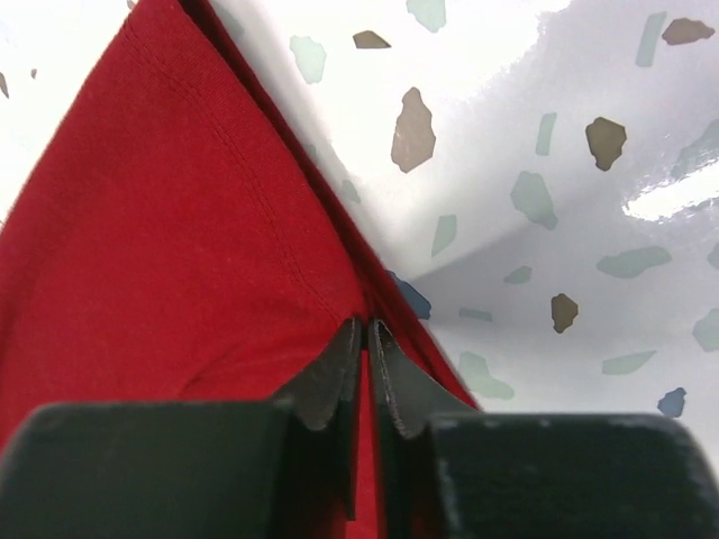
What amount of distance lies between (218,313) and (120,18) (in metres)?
0.11

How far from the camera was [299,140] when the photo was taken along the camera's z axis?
0.456 ft

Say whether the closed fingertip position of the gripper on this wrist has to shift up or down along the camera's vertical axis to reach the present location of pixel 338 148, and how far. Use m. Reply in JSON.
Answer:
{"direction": "up", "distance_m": 0.057}

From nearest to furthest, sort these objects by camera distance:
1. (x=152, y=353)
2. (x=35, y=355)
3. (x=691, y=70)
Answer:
(x=691, y=70), (x=152, y=353), (x=35, y=355)

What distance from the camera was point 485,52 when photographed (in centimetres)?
10.8

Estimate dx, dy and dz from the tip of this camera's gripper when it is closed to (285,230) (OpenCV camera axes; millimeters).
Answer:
(-27, -34, 5)

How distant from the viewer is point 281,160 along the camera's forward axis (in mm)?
143

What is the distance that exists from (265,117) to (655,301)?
125mm

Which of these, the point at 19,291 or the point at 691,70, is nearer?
the point at 691,70

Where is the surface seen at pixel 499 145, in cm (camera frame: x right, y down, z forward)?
(3.5, -3.5, 11.6)

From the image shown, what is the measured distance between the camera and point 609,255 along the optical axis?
117mm

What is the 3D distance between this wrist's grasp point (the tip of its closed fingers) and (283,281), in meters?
0.04

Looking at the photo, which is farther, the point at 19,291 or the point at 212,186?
the point at 19,291

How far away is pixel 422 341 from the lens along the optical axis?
150mm

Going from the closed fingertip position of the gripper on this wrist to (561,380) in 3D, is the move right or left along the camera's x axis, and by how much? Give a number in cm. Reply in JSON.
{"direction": "right", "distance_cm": 6.2}

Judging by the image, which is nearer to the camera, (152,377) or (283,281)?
(283,281)

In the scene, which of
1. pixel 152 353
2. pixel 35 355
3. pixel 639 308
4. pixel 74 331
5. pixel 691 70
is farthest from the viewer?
pixel 35 355

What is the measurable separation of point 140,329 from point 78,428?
0.20 metres

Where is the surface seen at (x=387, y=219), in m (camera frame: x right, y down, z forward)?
(0.006, -0.018, 0.139)

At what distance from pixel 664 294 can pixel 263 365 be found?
0.485ft

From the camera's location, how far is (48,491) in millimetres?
30

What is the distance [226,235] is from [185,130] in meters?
0.04

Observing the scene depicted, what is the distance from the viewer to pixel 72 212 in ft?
0.63

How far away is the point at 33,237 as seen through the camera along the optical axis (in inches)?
8.21

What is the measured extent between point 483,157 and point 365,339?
6.8 cm

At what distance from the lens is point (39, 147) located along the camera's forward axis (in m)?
0.19

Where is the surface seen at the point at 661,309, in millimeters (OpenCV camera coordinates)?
(78, 9, 117)
